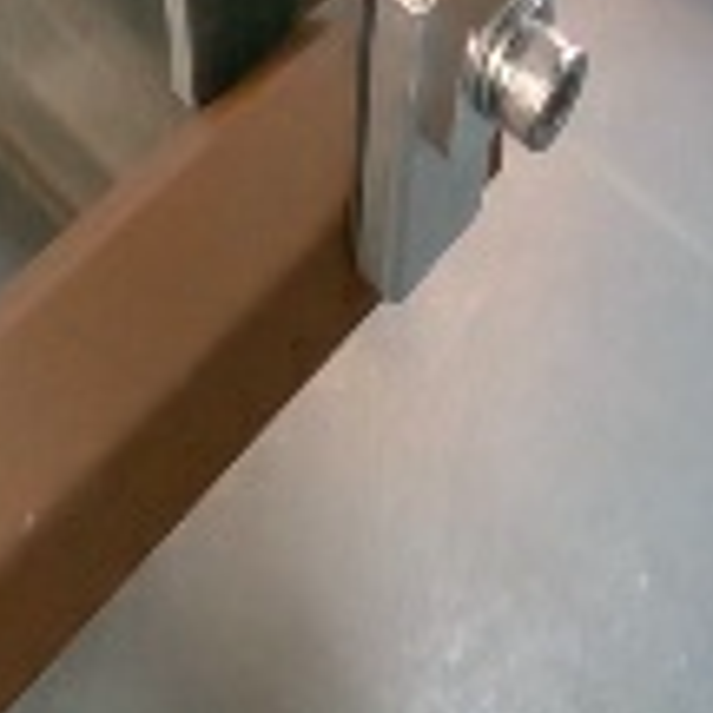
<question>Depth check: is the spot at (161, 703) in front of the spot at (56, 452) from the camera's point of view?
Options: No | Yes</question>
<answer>No</answer>
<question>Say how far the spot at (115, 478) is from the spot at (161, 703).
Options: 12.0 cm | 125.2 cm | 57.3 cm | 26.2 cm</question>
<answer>12.0 cm</answer>
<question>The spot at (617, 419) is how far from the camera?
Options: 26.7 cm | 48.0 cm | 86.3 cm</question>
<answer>26.7 cm</answer>
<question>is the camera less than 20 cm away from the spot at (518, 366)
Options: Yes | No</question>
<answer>No</answer>
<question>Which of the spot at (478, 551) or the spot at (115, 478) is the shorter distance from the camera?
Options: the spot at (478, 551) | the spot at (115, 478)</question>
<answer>the spot at (115, 478)</answer>
